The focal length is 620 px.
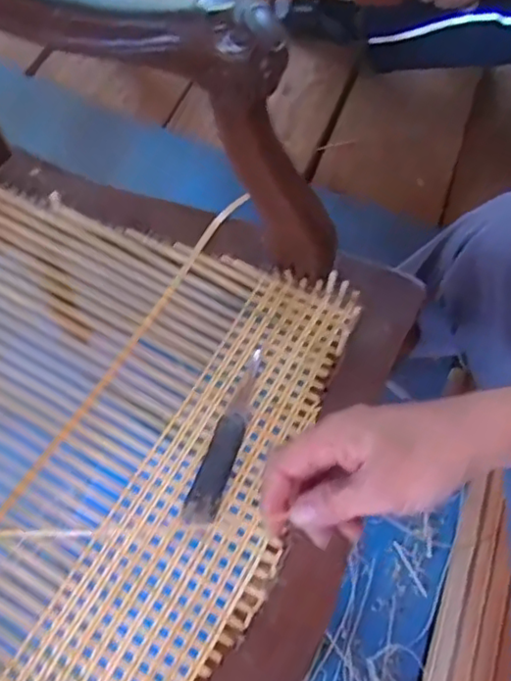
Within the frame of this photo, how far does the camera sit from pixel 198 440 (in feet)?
1.752

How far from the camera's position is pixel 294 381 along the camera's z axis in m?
0.558

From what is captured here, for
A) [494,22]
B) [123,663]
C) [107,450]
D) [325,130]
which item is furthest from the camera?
[325,130]

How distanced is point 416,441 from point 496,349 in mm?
209

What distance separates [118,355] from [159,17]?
0.287 m

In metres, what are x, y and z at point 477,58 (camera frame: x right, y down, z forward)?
(0.411, -0.523, 1.122)

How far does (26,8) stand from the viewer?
0.410 metres

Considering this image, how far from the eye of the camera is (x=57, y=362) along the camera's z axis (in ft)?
1.843

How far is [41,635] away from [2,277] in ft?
1.022

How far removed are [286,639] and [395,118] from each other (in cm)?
95.9

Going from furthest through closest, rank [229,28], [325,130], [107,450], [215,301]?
1. [325,130]
2. [215,301]
3. [107,450]
4. [229,28]

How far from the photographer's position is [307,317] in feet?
1.919

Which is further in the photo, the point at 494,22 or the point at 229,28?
the point at 494,22

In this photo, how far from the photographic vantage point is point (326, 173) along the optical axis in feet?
3.992

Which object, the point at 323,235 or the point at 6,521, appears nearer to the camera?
the point at 6,521

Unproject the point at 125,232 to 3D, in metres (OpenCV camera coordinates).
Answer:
(-0.129, -0.107, 0.616)

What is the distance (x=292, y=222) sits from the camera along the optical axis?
0.539 metres

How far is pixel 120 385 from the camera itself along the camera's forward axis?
1.810 feet

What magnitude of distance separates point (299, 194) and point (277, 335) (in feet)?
0.433

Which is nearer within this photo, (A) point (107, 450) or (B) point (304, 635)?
(B) point (304, 635)

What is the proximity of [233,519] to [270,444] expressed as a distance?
0.068m

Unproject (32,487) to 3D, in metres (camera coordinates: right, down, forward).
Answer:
(-0.179, 0.118, 0.513)

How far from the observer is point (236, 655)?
46.8 cm
